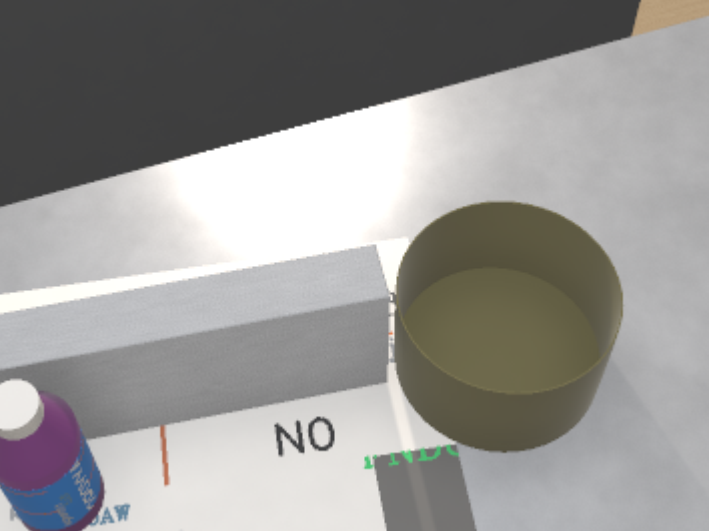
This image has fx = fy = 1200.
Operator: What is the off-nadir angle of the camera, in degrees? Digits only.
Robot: 33
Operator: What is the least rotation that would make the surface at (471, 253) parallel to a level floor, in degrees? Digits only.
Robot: 89
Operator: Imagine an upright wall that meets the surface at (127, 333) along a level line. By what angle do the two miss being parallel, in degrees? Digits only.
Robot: 89
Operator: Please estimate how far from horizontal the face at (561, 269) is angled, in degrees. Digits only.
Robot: 89
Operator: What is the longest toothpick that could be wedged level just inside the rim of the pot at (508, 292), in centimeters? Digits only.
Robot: 13
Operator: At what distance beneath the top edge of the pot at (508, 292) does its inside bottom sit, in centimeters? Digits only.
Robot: 8
